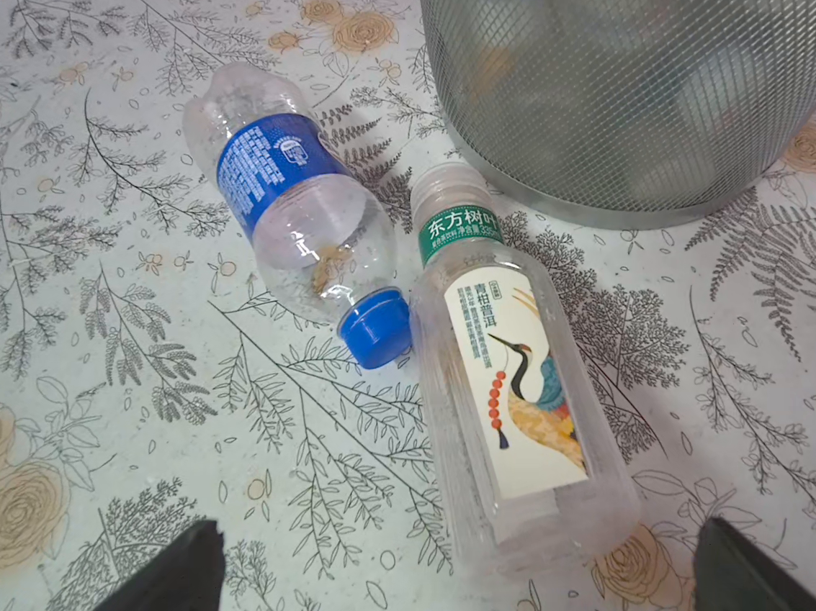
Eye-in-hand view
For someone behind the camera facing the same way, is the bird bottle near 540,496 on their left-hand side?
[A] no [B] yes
A
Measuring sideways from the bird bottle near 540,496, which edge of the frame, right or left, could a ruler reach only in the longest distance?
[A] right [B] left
B
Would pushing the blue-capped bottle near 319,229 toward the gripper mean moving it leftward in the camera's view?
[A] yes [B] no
B
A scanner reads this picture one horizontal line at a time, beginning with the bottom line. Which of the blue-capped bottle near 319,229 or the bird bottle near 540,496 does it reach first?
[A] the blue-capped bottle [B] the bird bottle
B
